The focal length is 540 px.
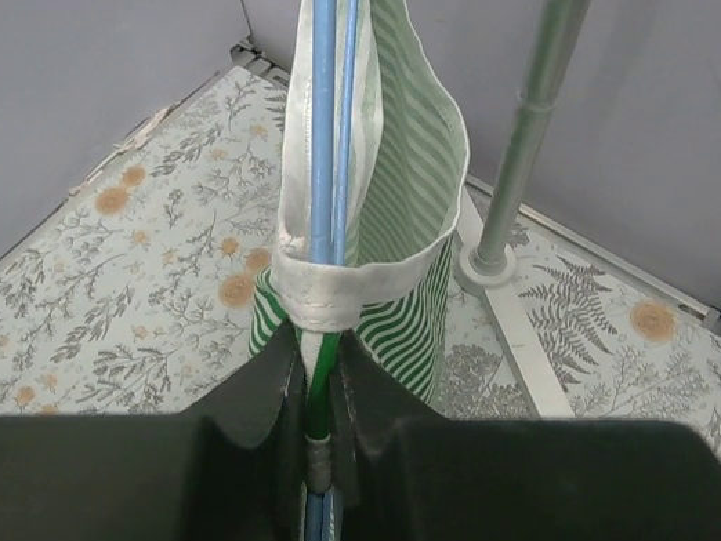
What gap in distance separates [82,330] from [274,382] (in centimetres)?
53.2

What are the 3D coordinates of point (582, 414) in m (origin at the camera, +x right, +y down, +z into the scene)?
(0.198, 0.129, 0.502)

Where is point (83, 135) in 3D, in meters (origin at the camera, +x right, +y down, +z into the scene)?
(-0.329, -0.160, 0.617)

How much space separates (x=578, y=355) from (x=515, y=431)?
534 mm

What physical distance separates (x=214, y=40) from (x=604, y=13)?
0.487m

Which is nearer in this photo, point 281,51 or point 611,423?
point 611,423

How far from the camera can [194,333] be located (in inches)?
21.32

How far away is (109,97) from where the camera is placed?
618 millimetres

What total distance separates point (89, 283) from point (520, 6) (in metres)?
0.504

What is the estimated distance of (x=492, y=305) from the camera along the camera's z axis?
53.1 cm

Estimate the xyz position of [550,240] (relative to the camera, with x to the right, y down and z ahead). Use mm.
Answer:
(200, -32, 585)

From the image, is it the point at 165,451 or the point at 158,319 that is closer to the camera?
the point at 165,451

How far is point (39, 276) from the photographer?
0.575 m

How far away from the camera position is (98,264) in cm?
58.0

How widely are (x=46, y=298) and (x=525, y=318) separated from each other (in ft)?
1.630

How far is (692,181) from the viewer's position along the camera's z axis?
484mm

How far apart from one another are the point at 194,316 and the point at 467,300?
27.9 cm

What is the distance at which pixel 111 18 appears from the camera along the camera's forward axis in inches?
22.26

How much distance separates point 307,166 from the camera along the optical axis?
115 mm

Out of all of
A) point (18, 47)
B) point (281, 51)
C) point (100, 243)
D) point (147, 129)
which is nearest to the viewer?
point (18, 47)

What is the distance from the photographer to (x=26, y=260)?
1.920 feet

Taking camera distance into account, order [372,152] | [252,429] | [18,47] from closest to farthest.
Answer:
[252,429], [372,152], [18,47]

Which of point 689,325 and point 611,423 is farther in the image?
point 689,325
